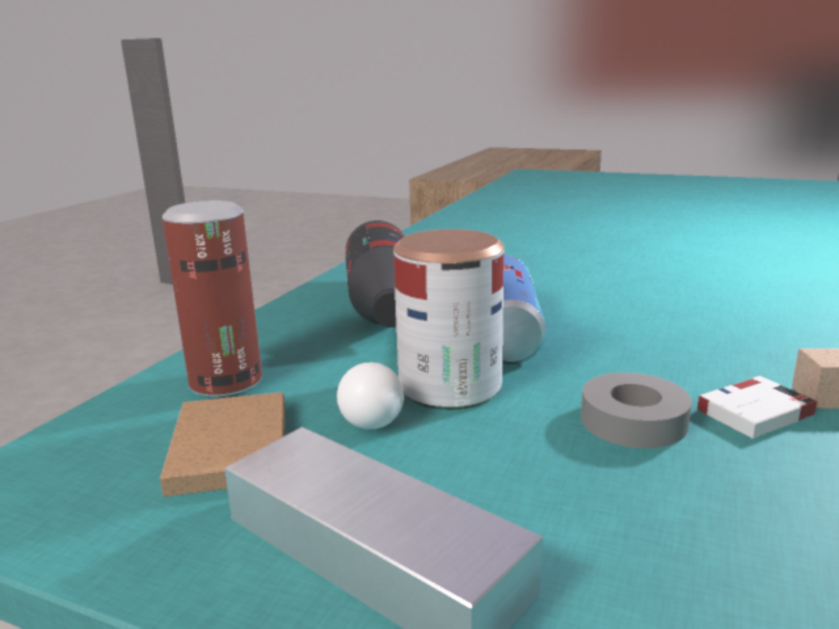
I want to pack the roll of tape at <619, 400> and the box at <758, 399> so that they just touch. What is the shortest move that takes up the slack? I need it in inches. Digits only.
0.5

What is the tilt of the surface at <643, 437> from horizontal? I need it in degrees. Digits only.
90

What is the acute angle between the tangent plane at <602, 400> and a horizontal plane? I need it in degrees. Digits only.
0

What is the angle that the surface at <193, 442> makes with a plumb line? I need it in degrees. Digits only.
90

